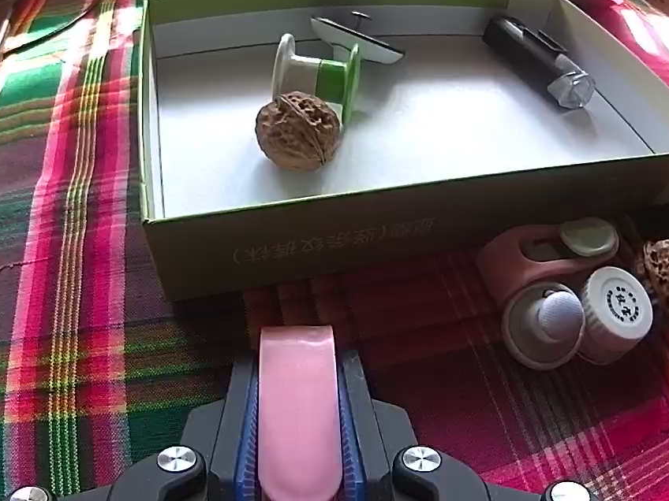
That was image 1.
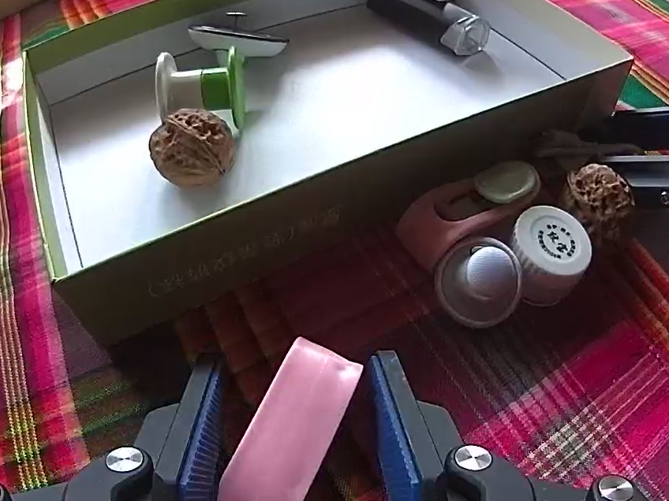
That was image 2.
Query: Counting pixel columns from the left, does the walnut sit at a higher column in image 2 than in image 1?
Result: No.
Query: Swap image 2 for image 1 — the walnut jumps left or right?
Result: Right.
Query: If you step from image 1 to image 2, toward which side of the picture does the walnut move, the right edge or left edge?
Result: Left edge.
